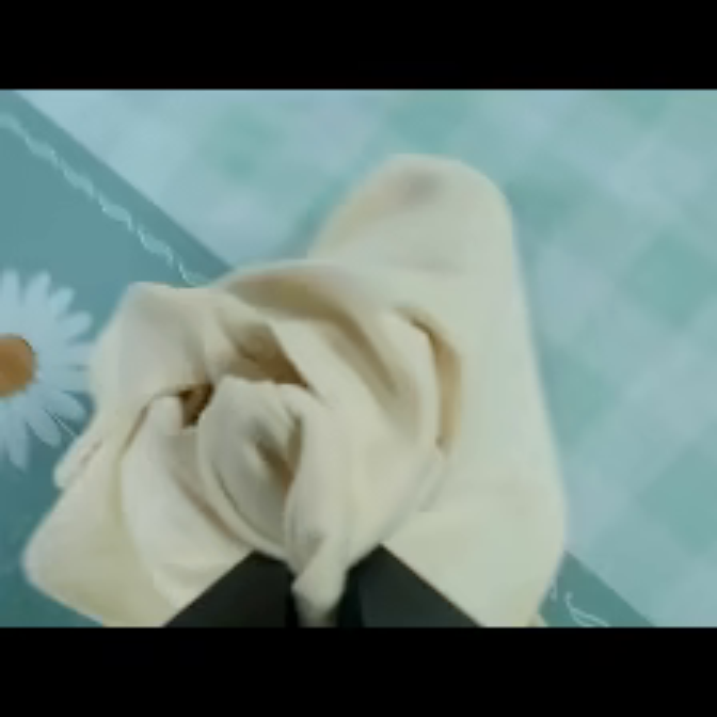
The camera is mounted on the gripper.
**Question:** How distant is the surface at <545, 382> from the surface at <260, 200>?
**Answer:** ~0.182 m

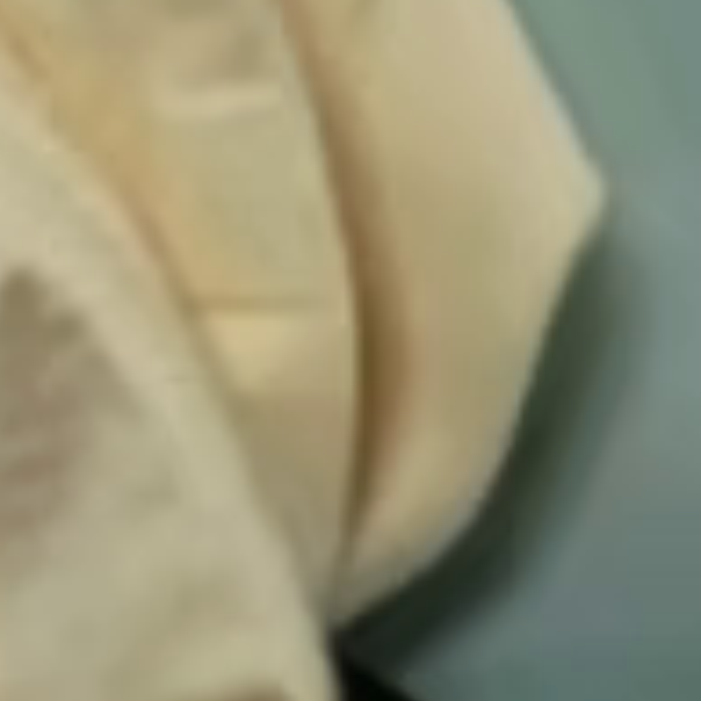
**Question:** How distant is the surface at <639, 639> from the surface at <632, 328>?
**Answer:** ~0.030 m

